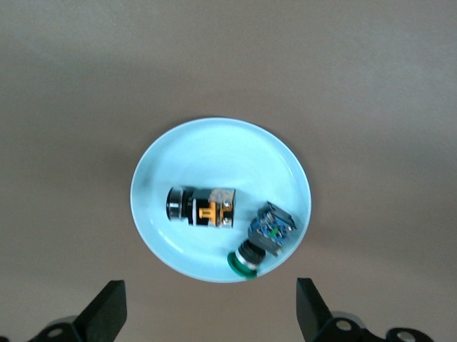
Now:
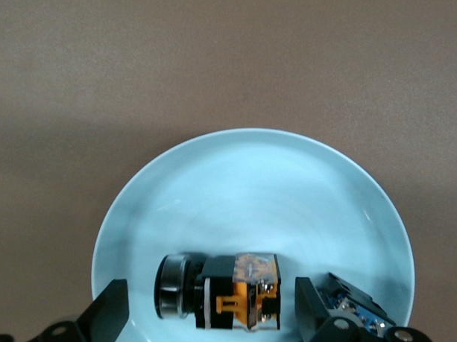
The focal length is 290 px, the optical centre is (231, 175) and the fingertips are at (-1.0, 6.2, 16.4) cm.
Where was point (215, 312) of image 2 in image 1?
[198, 217]
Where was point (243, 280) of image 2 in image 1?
[214, 201]
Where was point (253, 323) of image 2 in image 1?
[218, 223]
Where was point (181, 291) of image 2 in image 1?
[180, 206]
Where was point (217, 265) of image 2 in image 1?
[200, 193]
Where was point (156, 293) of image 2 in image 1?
[167, 207]
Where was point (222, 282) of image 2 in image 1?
[202, 201]
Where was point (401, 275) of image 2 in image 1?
[305, 205]
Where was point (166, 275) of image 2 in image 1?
[172, 198]
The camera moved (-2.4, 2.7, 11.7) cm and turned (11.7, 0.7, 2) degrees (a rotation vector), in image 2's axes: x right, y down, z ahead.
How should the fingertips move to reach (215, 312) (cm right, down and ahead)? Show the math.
In image 1: (198, 217)
Lens distortion: small
Without the rotation = (198, 217) rotated by (-11.7, -0.7, -2) degrees = (195, 282)
Parallax in y = 282 - 312 = -30 px
Pixels from centre = 282 - 175 = 107 px
Depth = (focal length * move down - pixels from centre * move ahead) / parallax = (290 * 2.7 - 107 * 11.7) / (-30) = (783 - 1251.9) / (-30) = -468.9 / (-30) = 15.6 cm
Right of the camera = (x - centre x) * depth / focal length = (215 - 231) * 15.6 / 290 = -0.9 cm
Down from the camera = (y - centre y) * depth / focal length = (312 - 175) * 15.6 / 290 = 7.4 cm
Offset = (right, down, depth) - fingertips = (-0.9, 7.4, 15.6) - (-1.0, 6.2, 16.4) = (0.1, 1.2, -0.8) cm
Would closing now pinch that exact spot? maybe
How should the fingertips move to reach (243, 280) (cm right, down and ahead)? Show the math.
In image 1: (214, 201)
Lens distortion: small
Without the rotation = (214, 201) rotated by (-11.7, -0.7, -2) degrees = (212, 263)
Parallax in x = 212 - 243 = -31 px
Pixels from centre = 212 - 231 = -19 px
Depth = (focal length * move right - pixels from centre * move ahead) / parallax = (290 * (-2.4) - (-19) * 11.7) / (-31) = (-696 - (-222.3)) / (-31) = -473.7 / (-31) = 15.3 cm
Right of the camera = (x - centre x) * depth / focal length = (243 - 231) * 15.3 / 290 = 0.6 cm
Down from the camera = (y - centre y) * depth / focal length = (280 - 175) * 15.3 / 290 = 5.5 cm
Offset = (right, down, depth) - fingertips = (0.6, 5.5, 15.3) - (-1.0, 6.2, 16.4) = (1.6, -0.7, -1.1) cm
Would closing now pinch that exact spot? yes
